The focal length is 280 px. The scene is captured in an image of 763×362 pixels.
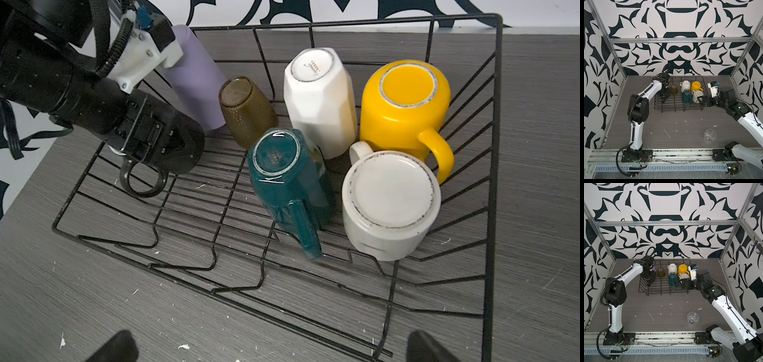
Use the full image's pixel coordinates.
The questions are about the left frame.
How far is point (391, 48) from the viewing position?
1.544 ft

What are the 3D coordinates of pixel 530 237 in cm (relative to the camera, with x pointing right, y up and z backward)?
(25.1, -5.6, -31.3)

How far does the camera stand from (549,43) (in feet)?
1.333

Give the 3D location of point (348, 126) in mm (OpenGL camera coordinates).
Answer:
(68, 60, -340)

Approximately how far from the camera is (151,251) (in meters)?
0.417

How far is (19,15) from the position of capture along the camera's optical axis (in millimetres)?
209

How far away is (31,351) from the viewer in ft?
1.302

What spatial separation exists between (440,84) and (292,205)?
0.175m

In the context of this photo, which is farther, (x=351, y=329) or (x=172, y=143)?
(x=172, y=143)

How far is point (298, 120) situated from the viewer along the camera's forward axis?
327 millimetres

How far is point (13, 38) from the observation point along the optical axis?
0.694 feet

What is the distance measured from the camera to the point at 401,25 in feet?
1.679

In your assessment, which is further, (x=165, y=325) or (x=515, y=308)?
(x=165, y=325)

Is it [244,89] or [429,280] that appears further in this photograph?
[244,89]

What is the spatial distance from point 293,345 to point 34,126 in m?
0.731

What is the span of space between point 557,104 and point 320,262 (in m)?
0.343

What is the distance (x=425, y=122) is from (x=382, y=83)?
0.053 metres

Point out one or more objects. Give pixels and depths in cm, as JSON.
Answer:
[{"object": "lilac tumbler", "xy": [192, 76], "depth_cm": 37.4}]
